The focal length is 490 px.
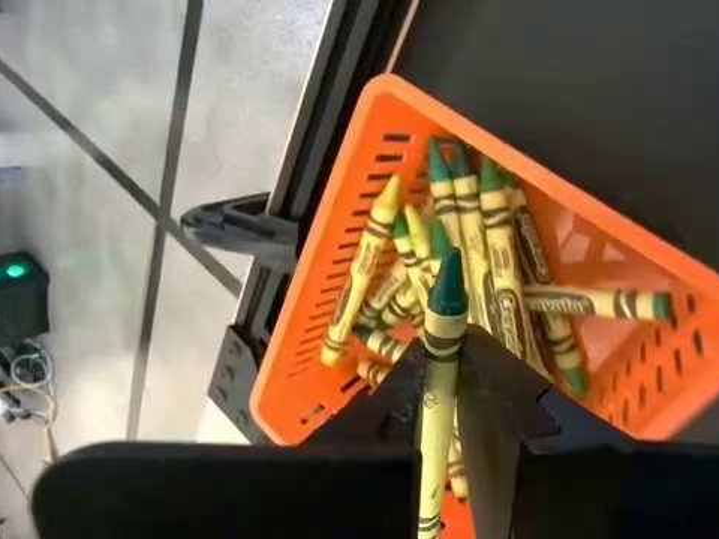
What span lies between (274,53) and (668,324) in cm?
128.6

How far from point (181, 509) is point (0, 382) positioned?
142.16 inches

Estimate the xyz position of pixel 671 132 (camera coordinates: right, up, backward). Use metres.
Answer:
(0.088, 0.039, -0.131)

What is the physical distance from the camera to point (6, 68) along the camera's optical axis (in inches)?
85.66

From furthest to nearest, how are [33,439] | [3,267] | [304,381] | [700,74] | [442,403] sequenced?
[33,439], [3,267], [304,381], [700,74], [442,403]

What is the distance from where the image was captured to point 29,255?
2.561 meters

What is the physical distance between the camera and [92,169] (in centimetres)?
194.8

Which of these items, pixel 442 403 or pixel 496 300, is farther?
pixel 496 300

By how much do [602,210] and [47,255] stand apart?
2.806m

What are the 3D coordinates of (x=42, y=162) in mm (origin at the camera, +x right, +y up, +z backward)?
(-1390, 471, -2198)

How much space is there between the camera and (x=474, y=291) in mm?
152

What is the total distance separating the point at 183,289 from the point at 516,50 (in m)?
1.749

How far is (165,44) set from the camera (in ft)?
4.868

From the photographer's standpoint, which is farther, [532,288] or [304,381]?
[304,381]

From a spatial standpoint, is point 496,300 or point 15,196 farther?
point 15,196

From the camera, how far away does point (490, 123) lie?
6.39 inches

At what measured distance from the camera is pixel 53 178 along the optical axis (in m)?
2.179

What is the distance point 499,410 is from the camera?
70mm

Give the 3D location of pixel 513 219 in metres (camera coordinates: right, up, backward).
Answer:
(0.048, 0.015, -0.147)

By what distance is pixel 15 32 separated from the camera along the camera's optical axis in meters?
2.047

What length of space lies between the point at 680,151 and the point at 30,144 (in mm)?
2659

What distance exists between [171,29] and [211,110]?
27.5 centimetres

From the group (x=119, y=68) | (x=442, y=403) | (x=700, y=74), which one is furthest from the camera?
(x=119, y=68)
